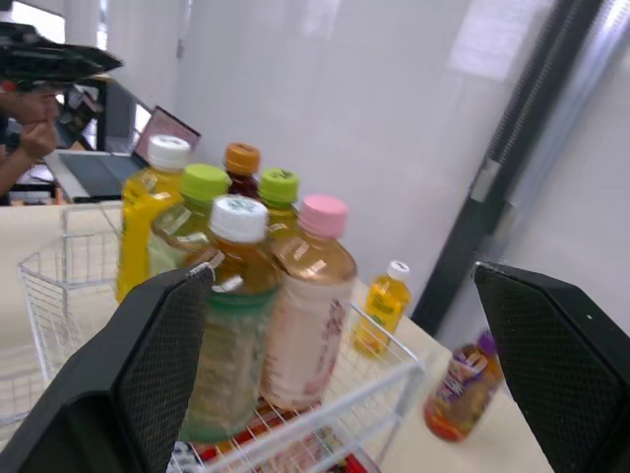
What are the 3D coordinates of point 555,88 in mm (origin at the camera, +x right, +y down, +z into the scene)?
(392, -245, 626)

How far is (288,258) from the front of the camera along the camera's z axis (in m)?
0.269

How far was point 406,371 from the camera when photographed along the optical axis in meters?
0.300

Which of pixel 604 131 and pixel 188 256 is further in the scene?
pixel 604 131

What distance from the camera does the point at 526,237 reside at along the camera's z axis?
703 millimetres

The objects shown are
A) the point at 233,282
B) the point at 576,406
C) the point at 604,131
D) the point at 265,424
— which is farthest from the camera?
the point at 604,131

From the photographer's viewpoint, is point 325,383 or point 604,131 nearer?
point 325,383

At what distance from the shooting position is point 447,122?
786 mm

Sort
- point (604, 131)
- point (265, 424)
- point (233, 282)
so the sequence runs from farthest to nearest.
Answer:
point (604, 131), point (265, 424), point (233, 282)

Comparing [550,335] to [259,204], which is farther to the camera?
[259,204]

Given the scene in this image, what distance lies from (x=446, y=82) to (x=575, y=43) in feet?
0.752

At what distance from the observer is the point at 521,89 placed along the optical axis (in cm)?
66.2

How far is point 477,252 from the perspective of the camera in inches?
29.74

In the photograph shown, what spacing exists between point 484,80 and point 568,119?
0.567 ft

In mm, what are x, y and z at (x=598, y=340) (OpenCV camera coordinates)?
(47, 17, 64)

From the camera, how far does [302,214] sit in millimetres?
274

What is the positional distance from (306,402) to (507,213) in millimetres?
564

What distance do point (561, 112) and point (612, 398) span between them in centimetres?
71.3

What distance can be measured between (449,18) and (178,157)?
68.5cm

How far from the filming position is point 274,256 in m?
0.271

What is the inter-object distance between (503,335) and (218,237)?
17.4 cm

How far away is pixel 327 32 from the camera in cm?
98.1

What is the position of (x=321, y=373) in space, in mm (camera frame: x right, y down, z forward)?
(3, 107, 303)
